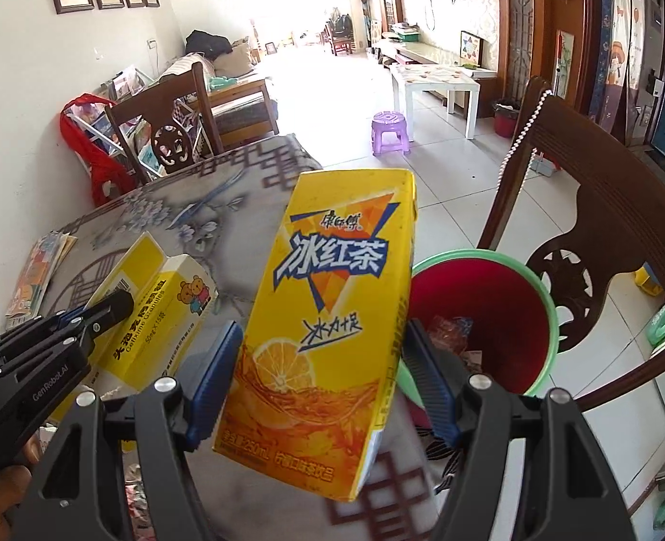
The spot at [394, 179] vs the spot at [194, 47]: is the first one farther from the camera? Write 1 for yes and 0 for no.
0
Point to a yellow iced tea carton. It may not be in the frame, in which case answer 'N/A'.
[325, 332]
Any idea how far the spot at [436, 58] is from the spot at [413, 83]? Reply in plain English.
I get 107.3 cm.
